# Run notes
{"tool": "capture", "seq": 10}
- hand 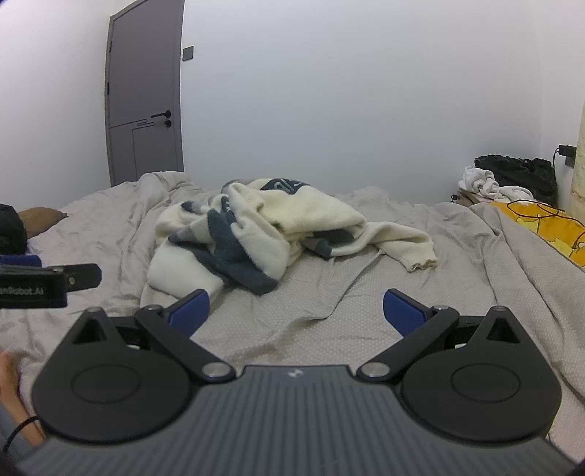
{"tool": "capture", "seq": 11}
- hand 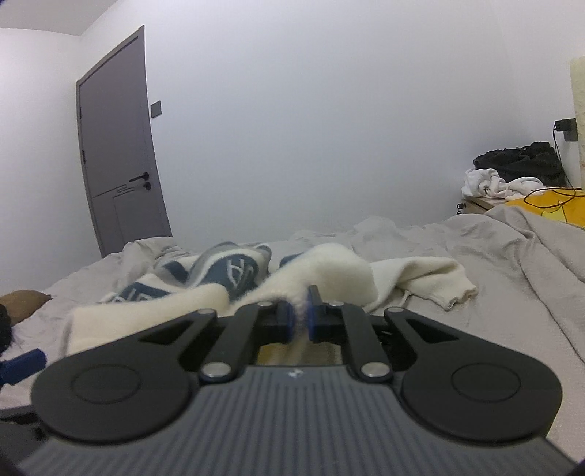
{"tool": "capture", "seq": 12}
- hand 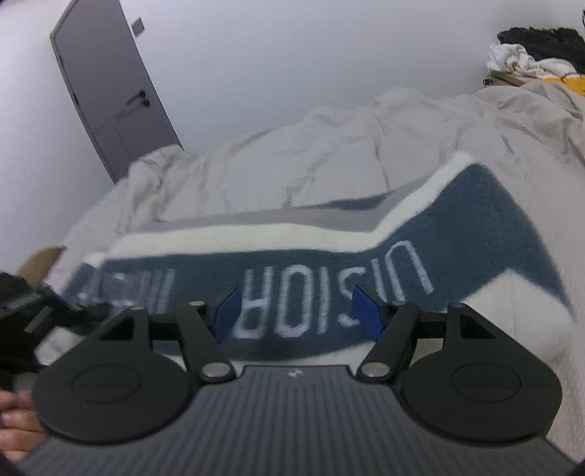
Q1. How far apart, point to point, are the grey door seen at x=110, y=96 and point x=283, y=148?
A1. 61.9 inches

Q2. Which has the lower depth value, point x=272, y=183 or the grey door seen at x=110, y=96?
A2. point x=272, y=183

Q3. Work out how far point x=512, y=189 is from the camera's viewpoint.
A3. 9.8 inches

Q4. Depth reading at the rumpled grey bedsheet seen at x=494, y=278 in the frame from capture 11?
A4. 13.7 inches

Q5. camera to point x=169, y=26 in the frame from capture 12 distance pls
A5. 36.4 inches

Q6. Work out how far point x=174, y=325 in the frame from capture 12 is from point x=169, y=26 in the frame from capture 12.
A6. 56.4 inches

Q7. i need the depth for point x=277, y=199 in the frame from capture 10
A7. 20.1 inches

